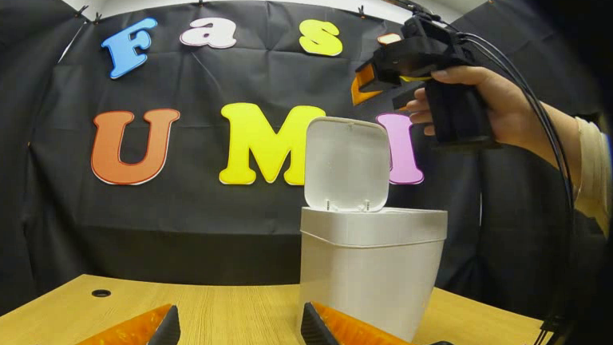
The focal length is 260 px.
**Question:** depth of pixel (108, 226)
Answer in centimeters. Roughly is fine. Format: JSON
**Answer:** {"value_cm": 52}

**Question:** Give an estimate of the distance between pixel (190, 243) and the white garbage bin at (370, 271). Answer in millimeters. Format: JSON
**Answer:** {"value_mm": 507}

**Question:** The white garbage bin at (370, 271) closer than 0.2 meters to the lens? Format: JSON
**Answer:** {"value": false}

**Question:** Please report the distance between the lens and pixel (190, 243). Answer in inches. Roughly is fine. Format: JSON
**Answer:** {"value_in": 23}

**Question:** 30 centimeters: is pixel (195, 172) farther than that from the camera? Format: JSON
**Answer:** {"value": true}

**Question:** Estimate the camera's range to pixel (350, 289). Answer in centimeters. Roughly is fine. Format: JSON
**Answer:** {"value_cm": 26}

